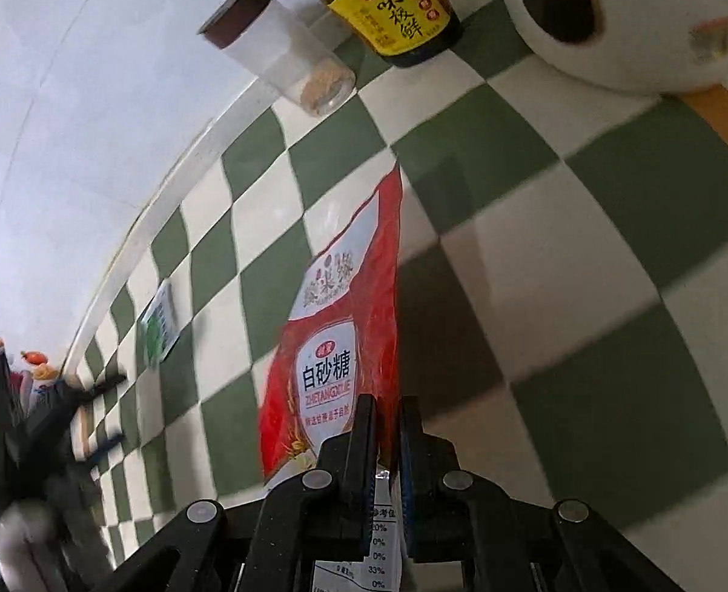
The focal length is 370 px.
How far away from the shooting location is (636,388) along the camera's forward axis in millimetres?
118

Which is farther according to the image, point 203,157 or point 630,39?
point 203,157

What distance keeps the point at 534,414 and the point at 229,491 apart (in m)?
0.22

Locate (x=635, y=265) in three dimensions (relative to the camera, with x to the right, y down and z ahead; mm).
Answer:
(116, -15, 131)

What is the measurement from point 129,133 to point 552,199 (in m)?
0.40

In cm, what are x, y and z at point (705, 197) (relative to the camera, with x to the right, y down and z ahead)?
(15.4, -4.8, 11.4)

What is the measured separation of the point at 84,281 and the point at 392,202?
52.9 cm

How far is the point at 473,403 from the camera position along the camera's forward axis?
15.9 cm

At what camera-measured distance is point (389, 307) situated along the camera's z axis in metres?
0.12

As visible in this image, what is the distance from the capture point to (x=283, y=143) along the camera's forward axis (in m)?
0.32

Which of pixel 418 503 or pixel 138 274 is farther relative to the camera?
pixel 138 274

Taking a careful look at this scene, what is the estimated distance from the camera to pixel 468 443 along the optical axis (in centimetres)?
15.4

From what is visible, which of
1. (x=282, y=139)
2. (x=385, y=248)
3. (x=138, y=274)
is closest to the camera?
(x=385, y=248)

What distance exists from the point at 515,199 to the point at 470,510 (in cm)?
15.4

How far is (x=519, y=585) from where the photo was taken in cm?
4.3

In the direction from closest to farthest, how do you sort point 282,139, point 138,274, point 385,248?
point 385,248 → point 282,139 → point 138,274

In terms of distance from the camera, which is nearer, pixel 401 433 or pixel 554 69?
pixel 401 433

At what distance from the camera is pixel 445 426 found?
6.43 inches

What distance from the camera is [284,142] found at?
0.32 meters

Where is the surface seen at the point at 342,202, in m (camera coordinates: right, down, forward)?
(-0.015, -0.063, 0.248)

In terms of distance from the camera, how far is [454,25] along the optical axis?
0.22 meters

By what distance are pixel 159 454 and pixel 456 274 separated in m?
0.34

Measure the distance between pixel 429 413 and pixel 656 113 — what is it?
20.0cm
